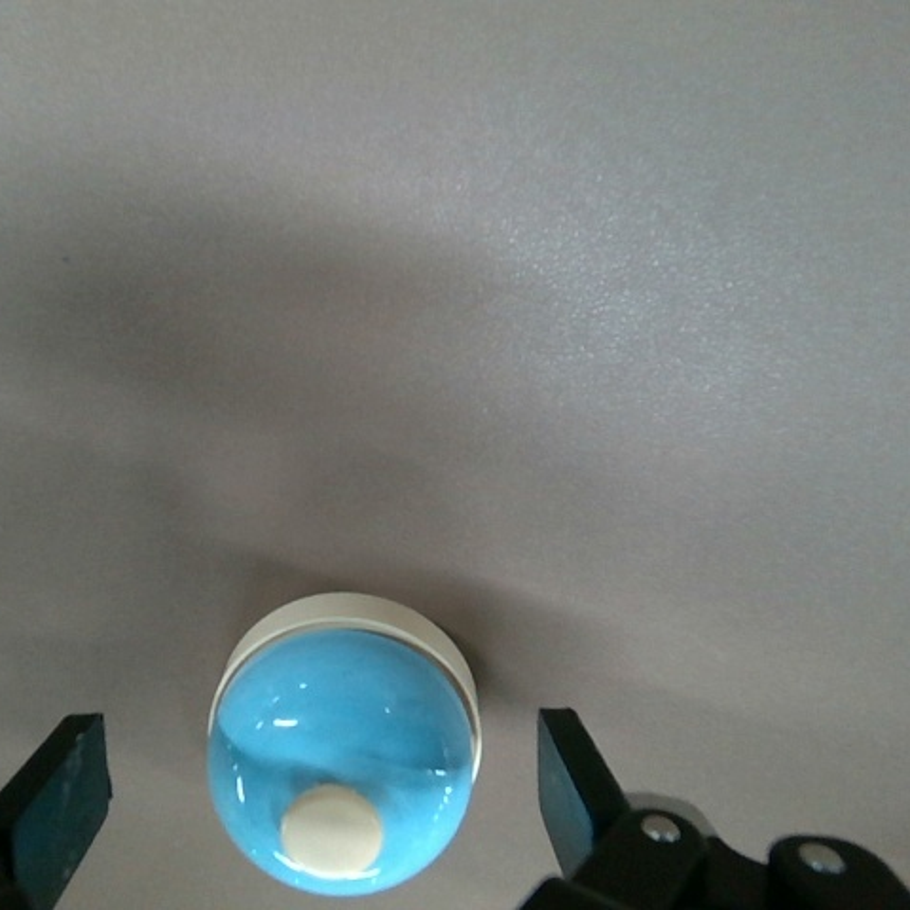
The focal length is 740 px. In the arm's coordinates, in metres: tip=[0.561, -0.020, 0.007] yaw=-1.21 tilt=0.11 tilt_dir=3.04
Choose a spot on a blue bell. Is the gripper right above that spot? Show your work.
Blue bell: at (344, 738)
Where the gripper would land: (322, 725)
Gap right in the picture ≈ 0.007 m
Gap up in the picture ≈ 0.009 m
Picture right, in the arm's axes = (cos(yaw), sin(yaw)) = (cos(-1.21), sin(-1.21)) = (0.353, -0.936)
Picture up, in the arm's axes = (-sin(yaw), cos(yaw)) = (0.936, 0.353)
Move = gap right × picture right + gap up × picture up = 0.007 × (0.353, -0.936) + 0.009 × (0.936, 0.353) = (0.011, -0.003) m
New position = tip + move = (0.561, -0.020) + (0.011, -0.003) = (0.572, -0.023) m
Distance to move = √(0.011² + (-0.003)²) = 0.011 m
Lined up (within 0.02 m)? 0.011 < 0.02, so yes
